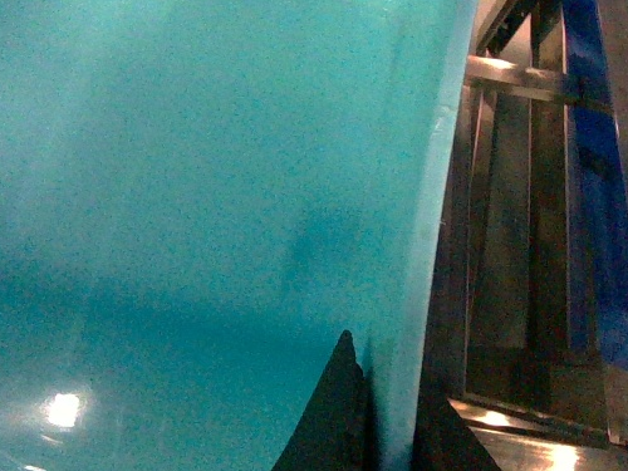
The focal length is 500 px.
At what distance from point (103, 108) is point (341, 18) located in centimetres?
10.3

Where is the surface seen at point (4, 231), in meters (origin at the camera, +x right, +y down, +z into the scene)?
(-0.115, -0.002, 0.188)

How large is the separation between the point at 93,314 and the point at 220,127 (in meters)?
0.084

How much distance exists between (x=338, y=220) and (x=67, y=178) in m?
0.105

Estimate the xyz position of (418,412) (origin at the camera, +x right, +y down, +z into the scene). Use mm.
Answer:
(16, 27, 76)

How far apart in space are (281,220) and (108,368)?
0.079m

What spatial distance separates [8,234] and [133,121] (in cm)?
6.3

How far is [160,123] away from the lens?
0.201 metres

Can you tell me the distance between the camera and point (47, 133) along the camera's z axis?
199mm

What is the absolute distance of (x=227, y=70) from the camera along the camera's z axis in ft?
0.676

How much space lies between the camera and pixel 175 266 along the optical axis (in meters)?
0.185

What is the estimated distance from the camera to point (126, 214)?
191 millimetres

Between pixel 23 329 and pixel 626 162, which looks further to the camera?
pixel 626 162

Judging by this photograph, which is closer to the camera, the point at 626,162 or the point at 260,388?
the point at 260,388

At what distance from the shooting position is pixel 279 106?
0.202 metres

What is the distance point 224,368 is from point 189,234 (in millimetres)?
51

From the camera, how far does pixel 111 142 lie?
0.199 m

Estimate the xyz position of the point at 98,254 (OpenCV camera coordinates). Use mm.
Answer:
(-79, 7, 187)

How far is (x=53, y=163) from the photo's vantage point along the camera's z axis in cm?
19.6

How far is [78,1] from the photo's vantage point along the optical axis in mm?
212
